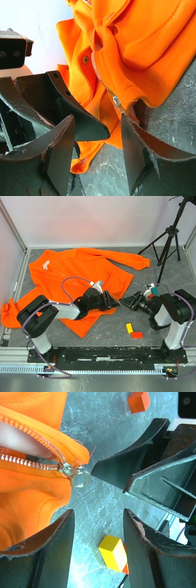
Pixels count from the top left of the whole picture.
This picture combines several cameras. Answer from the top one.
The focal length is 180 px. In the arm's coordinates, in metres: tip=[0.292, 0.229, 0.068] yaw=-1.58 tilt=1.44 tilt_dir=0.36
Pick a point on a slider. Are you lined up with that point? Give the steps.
Slider: at (116, 100)
Where the gripper would land if lowered vertically: (161, 122)
Gap right in the image ≈ -0.013 m
Gap up in the image ≈ 0.022 m
Image right, in the arm's axes = (cos(yaw), sin(yaw)) = (cos(-1.58), sin(-1.58)) = (-0.009, -1.000)
Image up, in the arm's axes = (-sin(yaw), cos(yaw)) = (1.000, -0.009)
Move = gap right · image right + gap up · image up = -0.013 · (-0.009, -1.000) + 0.022 · (1.000, -0.009) = (0.022, 0.013) m
Target = tip + move = (0.292, 0.229) + (0.022, 0.013) = (0.314, 0.242) m
Distance to move = √(0.022² + 0.013²) = 0.026 m
Lined up (within 0.02 m)? 0.026 ≥ 0.02, so no
